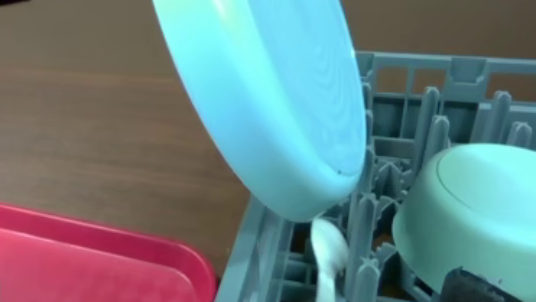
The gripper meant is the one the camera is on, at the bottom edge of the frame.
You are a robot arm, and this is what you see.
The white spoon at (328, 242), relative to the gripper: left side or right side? Right, that's it.
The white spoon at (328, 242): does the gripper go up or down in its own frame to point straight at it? Go down.
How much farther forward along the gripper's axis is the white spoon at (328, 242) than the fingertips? Approx. 17.6 cm.
